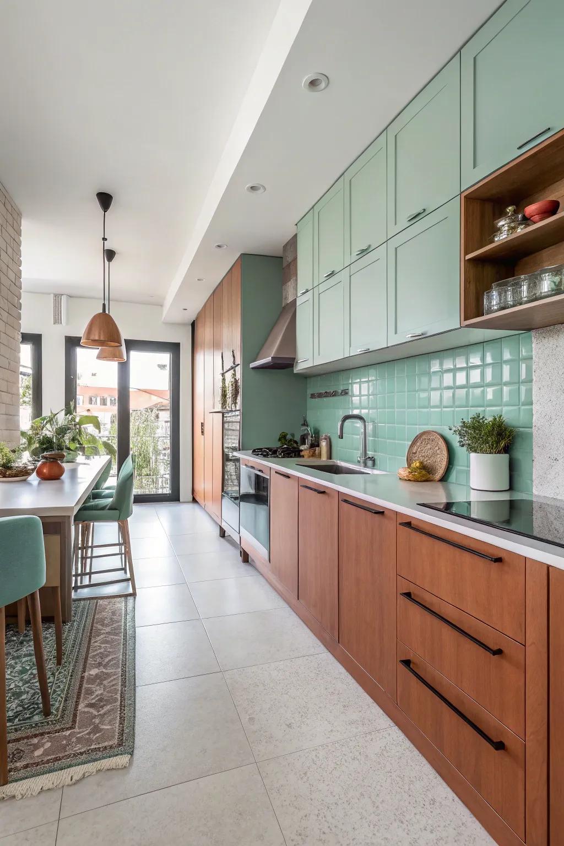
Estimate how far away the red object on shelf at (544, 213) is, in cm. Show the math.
Opposite edges: (525, 217), (559, 202)
Actual size ≈ 12.0 cm
Size in the image = sqrt((559 - 525)^2 + (217 - 202)^2) = 37 px
Focal length ≈ 470 px
Depth = focal length * actual size / size in the image = 470 * 12.0 / 37 = 152.4 cm
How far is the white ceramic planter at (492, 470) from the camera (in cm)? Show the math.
Opposite edges: (469, 472), (509, 472)
Actual size ≈ 16.0 cm
Size in the image = 509 - 469 = 40 px
Depth = focal length * actual size / size in the image = 470 * 16.0 / 40 = 188.0 cm
